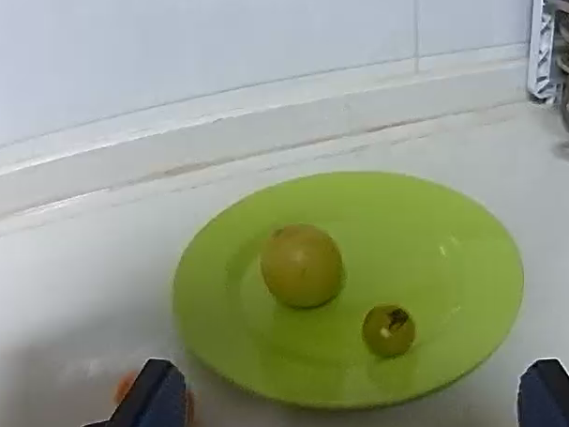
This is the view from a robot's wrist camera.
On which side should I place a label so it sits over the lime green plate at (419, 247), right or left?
right
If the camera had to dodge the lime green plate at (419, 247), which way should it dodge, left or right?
left
